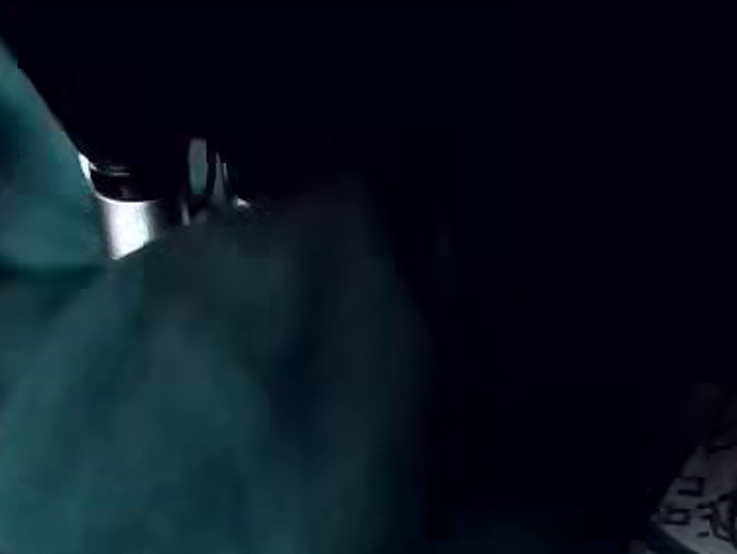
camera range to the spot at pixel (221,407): 8 centimetres
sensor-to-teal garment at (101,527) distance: 7 centimetres
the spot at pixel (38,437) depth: 8 centimetres
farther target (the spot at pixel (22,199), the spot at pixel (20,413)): The spot at pixel (22,199)
